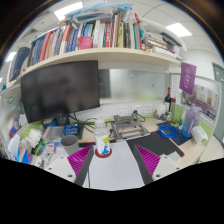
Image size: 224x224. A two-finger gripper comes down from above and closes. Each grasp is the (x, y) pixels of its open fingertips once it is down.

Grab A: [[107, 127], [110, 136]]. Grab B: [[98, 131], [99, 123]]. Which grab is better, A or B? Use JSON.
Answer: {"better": "B", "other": "finger_hits_object"}

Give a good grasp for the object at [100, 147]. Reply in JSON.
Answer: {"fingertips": [[93, 127], [107, 127]]}

